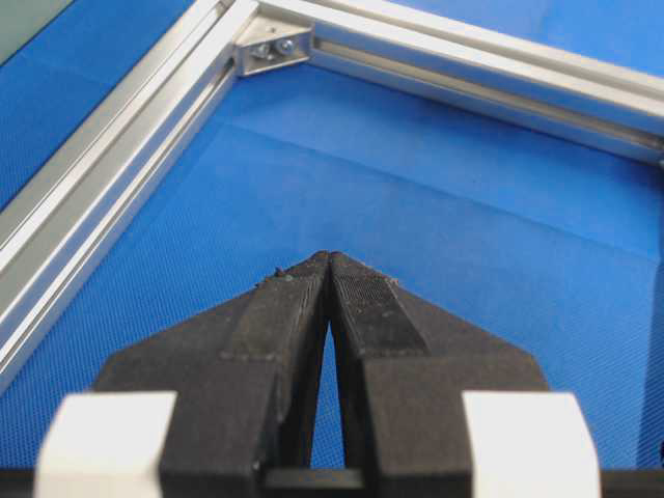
Query: Depth reading at point (x=273, y=102), in cm?
Result: 32.9
Query: Depth reading at point (x=108, y=24), in cm?
Result: 36.3
Query: Depth reading at point (x=574, y=61), in cm?
Result: 30.0
Query: Depth reading at point (x=36, y=216), in cm?
Result: 25.3
